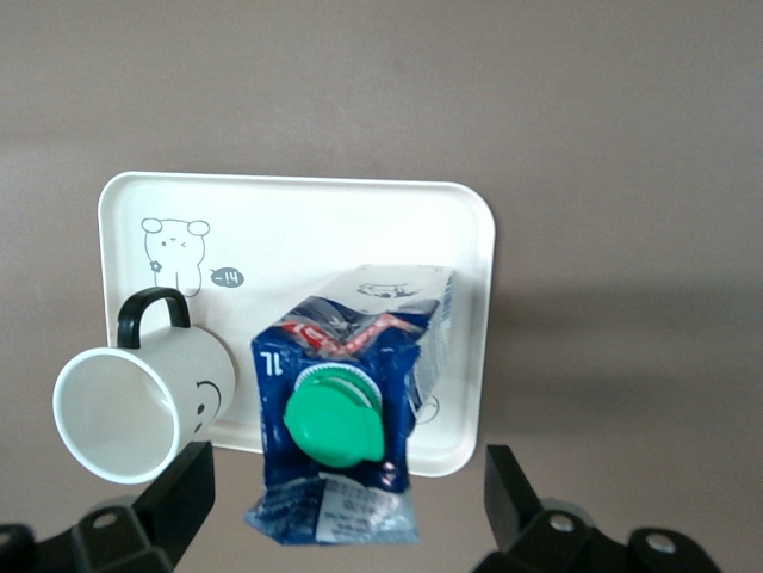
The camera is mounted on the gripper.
Is the cup seen at (137, 400) positioned less than 50 centimetres from the arm's fingertips?
a. Yes b. No

a

Q: how far are the fingertips from the carton seen at (352, 407)?
a. 12.2 centimetres b. 2.7 centimetres c. 5.8 centimetres

b

